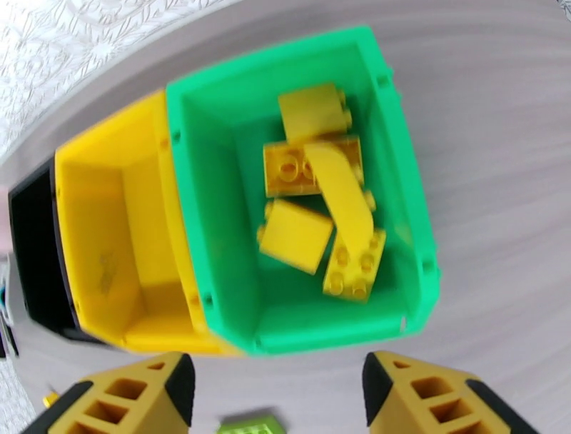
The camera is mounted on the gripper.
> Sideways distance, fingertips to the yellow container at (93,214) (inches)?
6.2 inches left
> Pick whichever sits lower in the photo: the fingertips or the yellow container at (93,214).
the fingertips
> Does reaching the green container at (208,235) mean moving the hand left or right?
left
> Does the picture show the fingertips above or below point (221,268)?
below
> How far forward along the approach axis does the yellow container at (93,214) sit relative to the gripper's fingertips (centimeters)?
approx. 13.2 centimeters
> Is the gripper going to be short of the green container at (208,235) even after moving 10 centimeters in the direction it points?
nope
